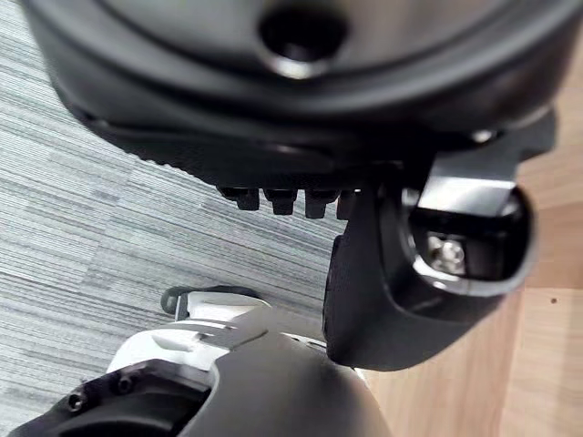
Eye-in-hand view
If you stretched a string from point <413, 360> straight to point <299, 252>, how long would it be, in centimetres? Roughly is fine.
Just about 57 cm.
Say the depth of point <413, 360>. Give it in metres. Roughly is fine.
Close to 0.06 m.
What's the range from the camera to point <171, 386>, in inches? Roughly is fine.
About 5 in from the camera.
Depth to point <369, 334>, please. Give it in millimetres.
That's 63 mm.
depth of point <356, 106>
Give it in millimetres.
I'd estimate 42 mm.
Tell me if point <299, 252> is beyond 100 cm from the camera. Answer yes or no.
no
